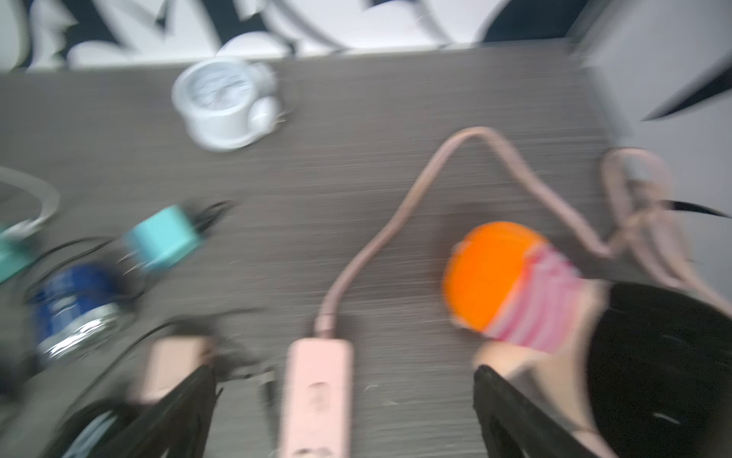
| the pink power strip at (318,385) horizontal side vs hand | left |
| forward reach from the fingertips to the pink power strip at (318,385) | 5.9 centimeters |
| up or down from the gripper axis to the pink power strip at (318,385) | down |
